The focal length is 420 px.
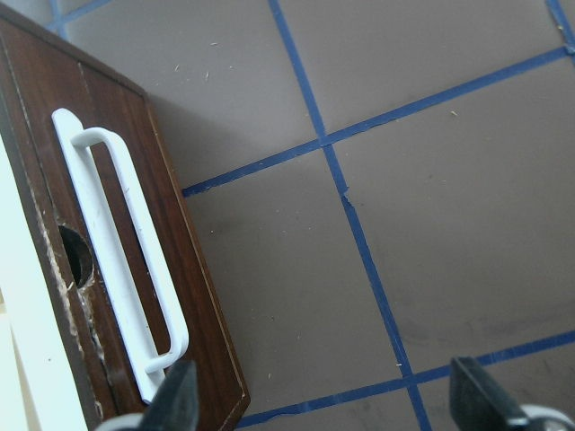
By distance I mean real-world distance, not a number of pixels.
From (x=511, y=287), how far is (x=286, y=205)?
0.728 feet

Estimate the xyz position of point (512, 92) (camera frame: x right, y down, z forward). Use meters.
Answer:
(0.205, -0.114, 0.381)

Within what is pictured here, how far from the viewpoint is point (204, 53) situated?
43.8 centimetres

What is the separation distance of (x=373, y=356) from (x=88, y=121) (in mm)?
322

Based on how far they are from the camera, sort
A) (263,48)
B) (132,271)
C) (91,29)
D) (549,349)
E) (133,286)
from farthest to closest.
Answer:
(91,29), (263,48), (549,349), (132,271), (133,286)

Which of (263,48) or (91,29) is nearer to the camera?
(263,48)

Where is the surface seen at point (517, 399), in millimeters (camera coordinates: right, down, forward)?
(207, 164, 374)

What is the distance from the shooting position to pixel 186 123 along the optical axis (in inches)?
17.30

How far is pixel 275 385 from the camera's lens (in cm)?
41.6

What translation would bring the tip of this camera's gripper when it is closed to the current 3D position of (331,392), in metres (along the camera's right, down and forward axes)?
(0.030, 0.113, 0.245)

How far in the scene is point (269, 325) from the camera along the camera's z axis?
0.42m

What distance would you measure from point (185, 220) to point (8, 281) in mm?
219

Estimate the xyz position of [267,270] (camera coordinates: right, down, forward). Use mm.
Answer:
(-22, 54, 420)

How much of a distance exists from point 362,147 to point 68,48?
26.4cm

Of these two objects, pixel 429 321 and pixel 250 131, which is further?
pixel 250 131

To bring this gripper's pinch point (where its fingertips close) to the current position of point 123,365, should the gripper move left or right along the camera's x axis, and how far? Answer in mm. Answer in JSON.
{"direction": "left", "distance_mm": 113}

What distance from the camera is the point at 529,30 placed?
1.245ft

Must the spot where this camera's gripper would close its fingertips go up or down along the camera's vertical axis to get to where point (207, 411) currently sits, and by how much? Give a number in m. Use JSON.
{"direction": "down", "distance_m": 0.098}

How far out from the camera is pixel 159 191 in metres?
0.39

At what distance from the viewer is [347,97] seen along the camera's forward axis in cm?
40.9

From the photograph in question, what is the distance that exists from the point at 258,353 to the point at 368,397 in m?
0.12

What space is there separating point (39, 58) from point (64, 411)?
0.742 ft

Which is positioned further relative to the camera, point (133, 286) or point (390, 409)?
point (390, 409)

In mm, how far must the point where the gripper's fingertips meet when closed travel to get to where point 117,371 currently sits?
147

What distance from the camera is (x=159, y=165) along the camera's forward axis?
0.41 meters

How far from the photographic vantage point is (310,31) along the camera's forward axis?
41.7 cm

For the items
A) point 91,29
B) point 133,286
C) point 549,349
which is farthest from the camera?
point 91,29
